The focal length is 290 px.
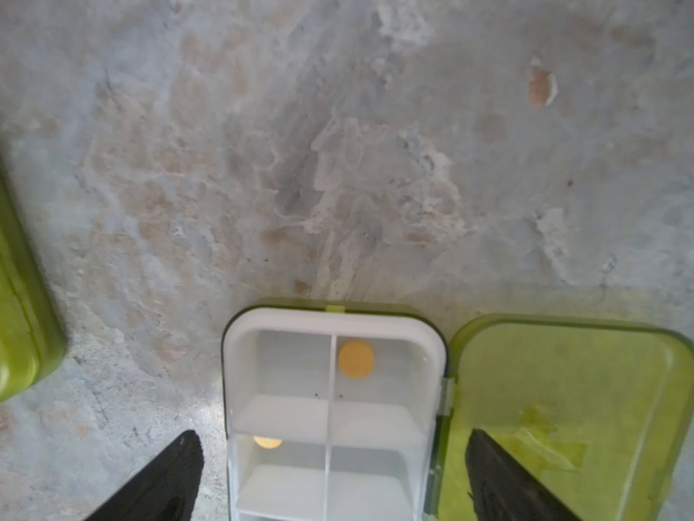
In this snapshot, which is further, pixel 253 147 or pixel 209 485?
pixel 209 485

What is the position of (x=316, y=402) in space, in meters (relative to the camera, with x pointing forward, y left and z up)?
(0.106, 0.012, -0.050)

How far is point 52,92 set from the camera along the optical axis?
89 mm

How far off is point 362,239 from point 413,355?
42mm

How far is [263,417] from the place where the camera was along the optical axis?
4.19 inches

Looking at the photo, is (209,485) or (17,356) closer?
(17,356)

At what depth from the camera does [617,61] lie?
0.289 ft

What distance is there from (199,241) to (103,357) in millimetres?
59

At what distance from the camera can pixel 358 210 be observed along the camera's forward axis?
9.5 centimetres

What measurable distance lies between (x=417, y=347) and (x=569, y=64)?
88 mm

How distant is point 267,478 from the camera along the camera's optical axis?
11.1 cm

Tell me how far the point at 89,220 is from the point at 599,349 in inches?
6.93

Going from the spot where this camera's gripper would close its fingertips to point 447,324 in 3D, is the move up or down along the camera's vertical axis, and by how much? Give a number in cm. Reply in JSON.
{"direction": "up", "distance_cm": 3.5}

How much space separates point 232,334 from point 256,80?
0.076m

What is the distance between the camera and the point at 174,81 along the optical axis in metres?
0.089

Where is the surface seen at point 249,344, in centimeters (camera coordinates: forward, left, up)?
(10.1, 3.5, -2.8)

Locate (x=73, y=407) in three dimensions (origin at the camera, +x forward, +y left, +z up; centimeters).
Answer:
(10.7, 10.9, -5.5)

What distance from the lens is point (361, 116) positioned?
90 mm

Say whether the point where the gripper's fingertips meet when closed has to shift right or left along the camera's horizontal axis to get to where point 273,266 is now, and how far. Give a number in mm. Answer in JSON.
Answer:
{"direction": "left", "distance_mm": 20}

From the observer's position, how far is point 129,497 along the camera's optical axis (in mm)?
60

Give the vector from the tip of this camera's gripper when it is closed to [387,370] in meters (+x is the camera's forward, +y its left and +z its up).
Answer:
(0.011, -0.019, 0.019)

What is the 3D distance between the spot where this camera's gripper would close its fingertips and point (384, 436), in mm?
25

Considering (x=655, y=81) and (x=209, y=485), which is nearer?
(x=655, y=81)

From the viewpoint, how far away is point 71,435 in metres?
0.109

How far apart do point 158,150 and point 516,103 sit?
109mm
